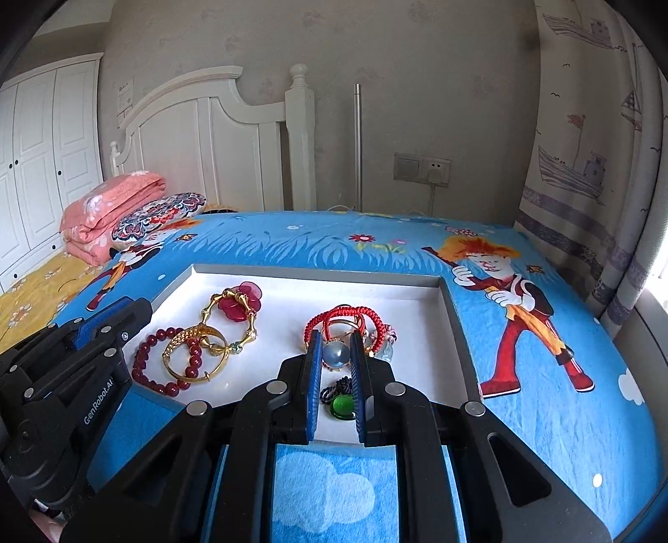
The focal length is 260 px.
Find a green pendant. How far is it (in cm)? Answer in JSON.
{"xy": [342, 408], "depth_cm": 15.5}
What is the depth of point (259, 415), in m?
0.063
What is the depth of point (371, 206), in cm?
82.6
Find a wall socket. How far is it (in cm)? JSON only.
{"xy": [416, 168], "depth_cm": 71.4}
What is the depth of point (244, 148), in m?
0.818
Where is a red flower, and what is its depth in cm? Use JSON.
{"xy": [363, 238], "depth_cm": 40.4}
